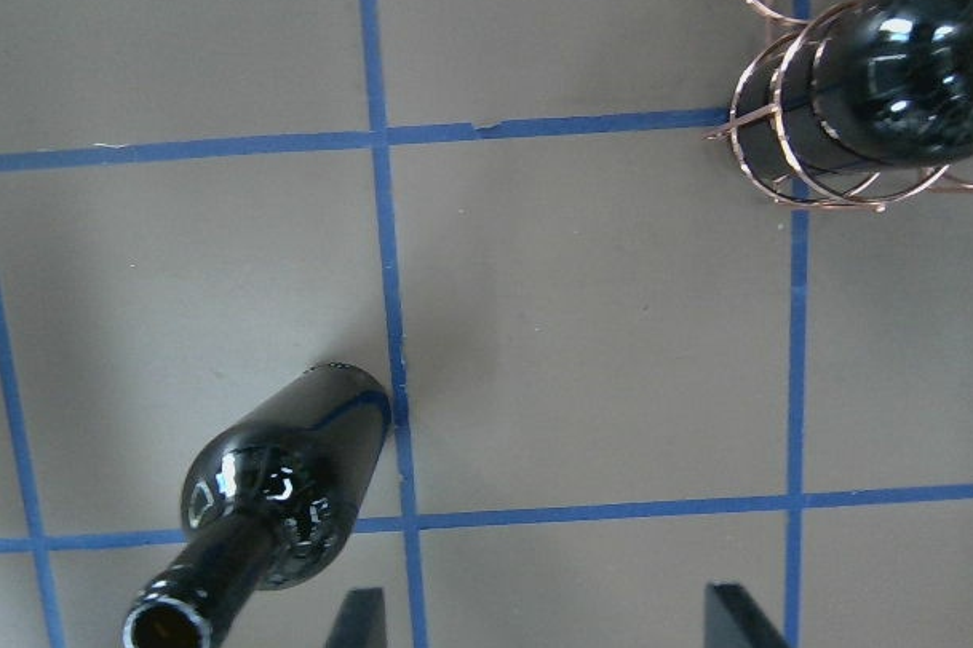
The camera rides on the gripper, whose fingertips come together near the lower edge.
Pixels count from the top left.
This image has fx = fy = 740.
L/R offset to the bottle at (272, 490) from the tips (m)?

About 0.096 m to the left, I think.

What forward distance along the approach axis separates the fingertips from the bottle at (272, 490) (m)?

Around 0.128 m forward.

